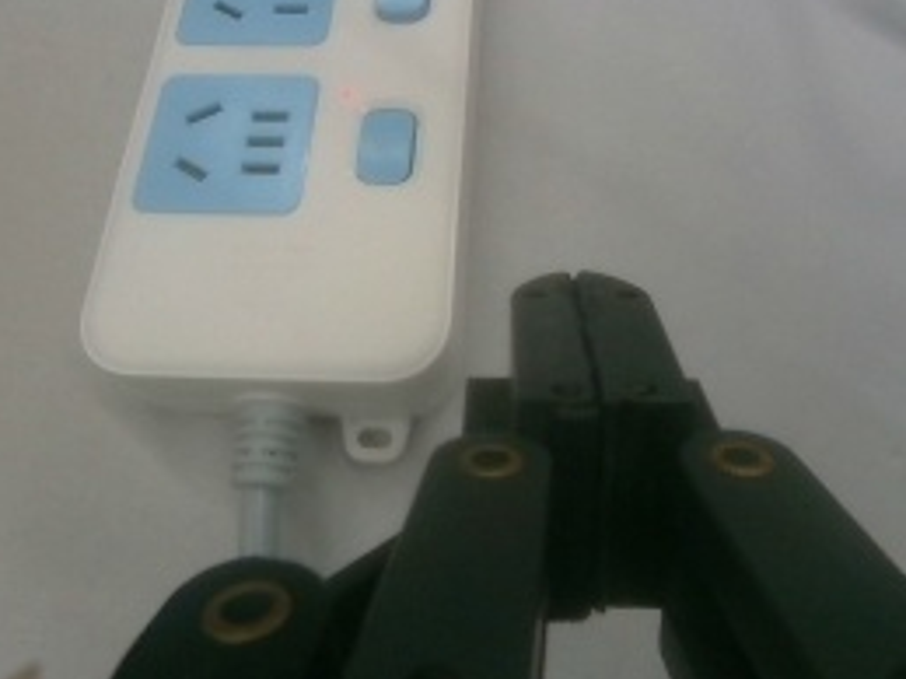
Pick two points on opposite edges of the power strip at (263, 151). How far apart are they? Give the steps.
Real size ≈ 6.9 cm
Edges: (132, 143), (464, 165)
Size in pixels = √((464 - 132)² + (165 - 143)²) = 333 px
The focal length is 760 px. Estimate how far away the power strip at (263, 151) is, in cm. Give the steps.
Depth = focal length · real size / size in pixels = 760 · 6.9 / 333 = 15.7 cm
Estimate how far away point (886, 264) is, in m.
0.177
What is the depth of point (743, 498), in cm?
6.7
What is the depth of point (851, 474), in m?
0.158
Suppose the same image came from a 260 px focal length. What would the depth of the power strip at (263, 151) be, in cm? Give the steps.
Depth = focal length · real size / size in pixels = 260 · 6.9 / 333 = 5.4 cm
